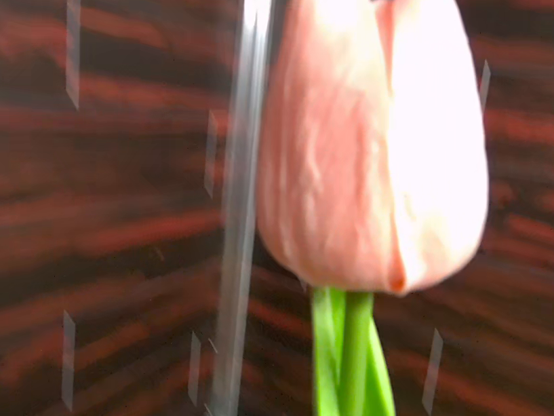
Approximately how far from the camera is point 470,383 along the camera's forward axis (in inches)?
22.77

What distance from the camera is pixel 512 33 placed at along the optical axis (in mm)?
506

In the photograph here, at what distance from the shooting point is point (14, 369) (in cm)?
51.1

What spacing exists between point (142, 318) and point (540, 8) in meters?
0.619

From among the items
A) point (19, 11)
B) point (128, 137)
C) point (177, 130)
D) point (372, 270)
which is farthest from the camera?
point (177, 130)

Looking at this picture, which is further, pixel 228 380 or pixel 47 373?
pixel 228 380

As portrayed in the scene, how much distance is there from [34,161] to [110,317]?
0.213 m

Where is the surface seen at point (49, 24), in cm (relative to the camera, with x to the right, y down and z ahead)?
(-21.6, -16.6, 47.2)

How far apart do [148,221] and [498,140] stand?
45.7 centimetres

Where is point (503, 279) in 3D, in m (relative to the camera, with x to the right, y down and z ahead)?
(0.285, 0.084, 0.540)

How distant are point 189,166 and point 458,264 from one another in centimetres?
62.6

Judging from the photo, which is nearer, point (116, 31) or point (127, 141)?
point (116, 31)

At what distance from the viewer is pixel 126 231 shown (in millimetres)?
600

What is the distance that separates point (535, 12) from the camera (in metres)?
0.490

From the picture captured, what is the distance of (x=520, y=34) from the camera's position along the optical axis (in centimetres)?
50.1

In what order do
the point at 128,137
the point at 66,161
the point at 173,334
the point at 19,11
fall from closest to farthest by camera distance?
the point at 19,11 < the point at 66,161 < the point at 128,137 < the point at 173,334

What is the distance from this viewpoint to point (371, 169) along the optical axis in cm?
6.5

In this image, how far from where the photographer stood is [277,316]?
0.749m

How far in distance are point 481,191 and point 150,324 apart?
2.140 ft

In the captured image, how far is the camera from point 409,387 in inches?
24.72

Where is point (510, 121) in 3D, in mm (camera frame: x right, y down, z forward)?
(280, -96, 516)

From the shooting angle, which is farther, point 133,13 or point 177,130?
point 177,130

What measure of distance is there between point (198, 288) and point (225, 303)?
6.6cm
